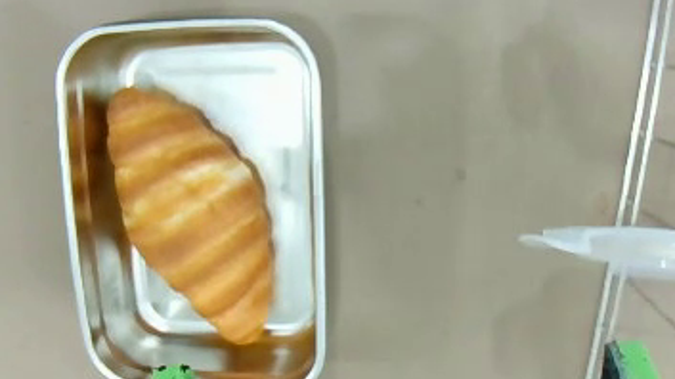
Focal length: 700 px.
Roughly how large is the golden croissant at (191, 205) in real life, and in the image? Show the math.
Actual size ≈ 12.2 cm
Endpoints: (107, 121), (272, 286)
Size in pixels = √((272 − 107)² + (286 − 121)²) = 233 px
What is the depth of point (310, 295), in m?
0.384
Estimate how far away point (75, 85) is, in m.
0.312
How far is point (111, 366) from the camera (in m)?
0.340
